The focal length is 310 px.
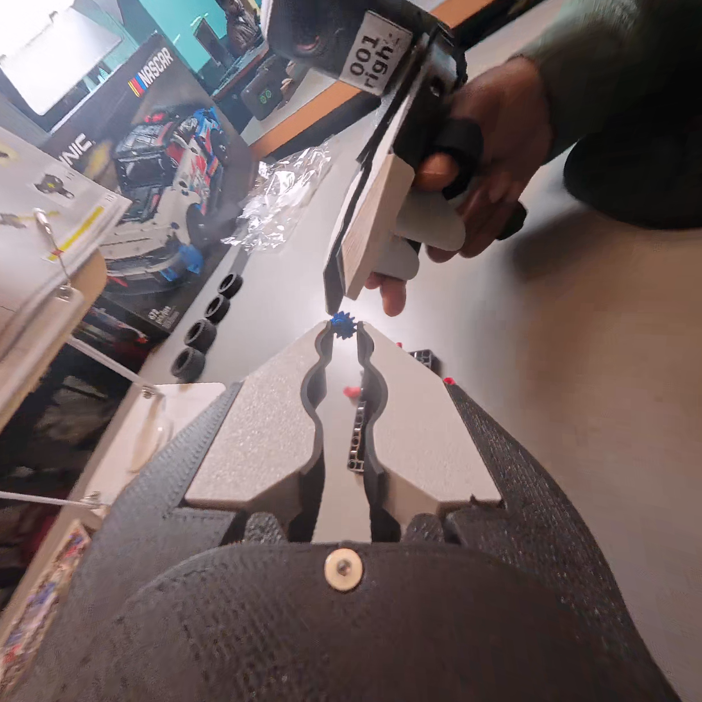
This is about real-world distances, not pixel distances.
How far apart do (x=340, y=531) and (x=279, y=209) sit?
485mm

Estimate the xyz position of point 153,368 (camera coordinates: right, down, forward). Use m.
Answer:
(-0.321, 0.029, 0.506)

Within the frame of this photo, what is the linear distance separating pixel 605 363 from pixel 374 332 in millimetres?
138

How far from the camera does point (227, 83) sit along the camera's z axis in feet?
8.671

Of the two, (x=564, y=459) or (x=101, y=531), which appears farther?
(x=564, y=459)

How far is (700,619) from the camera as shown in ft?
0.374

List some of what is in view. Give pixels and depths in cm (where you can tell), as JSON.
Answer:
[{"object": "set box", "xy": [166, 174], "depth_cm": 50.5}, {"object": "grey table", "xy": [539, 385], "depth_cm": 18.3}, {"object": "booklet", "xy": [32, 190], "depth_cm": 30.6}, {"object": "plastic bag", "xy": [283, 198], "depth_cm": 52.3}, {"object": "small blue gear", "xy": [340, 330]}, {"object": "black beam", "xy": [356, 438], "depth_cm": 22.2}]

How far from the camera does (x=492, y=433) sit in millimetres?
80

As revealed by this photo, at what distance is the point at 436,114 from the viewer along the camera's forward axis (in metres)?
0.143

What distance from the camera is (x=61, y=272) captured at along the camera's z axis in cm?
28.9

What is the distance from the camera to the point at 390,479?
0.226ft

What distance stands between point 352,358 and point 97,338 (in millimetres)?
691

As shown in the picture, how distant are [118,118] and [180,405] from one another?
0.428 m

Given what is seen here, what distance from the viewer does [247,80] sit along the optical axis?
2.422m

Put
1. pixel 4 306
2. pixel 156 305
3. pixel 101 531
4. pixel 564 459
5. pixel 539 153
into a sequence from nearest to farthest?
pixel 101 531 → pixel 564 459 → pixel 539 153 → pixel 4 306 → pixel 156 305

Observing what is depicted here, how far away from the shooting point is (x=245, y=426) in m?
0.080

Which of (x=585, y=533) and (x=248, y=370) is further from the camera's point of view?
(x=248, y=370)

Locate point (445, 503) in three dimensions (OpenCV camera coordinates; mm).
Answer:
(19, 31, 64)
